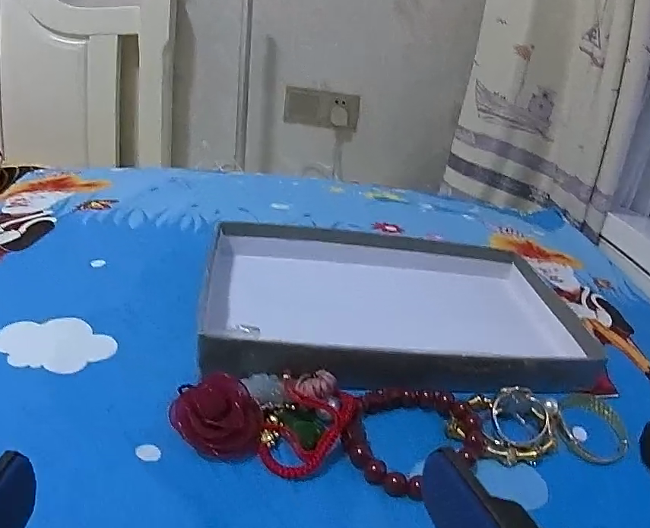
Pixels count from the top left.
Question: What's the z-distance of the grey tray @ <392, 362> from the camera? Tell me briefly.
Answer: The estimated depth of the grey tray @ <392, 362> from the camera is 26.8 cm.

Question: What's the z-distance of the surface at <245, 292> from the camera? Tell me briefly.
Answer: The estimated depth of the surface at <245, 292> from the camera is 35.2 cm.

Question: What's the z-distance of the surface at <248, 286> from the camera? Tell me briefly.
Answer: The estimated depth of the surface at <248, 286> from the camera is 36.3 cm.

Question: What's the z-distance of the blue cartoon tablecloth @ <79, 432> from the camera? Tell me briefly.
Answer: The estimated depth of the blue cartoon tablecloth @ <79, 432> from the camera is 20.4 cm.

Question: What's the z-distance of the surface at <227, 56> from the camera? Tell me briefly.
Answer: The estimated depth of the surface at <227, 56> from the camera is 100.7 cm.

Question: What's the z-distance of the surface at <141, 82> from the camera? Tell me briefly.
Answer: The estimated depth of the surface at <141, 82> from the camera is 95.0 cm.

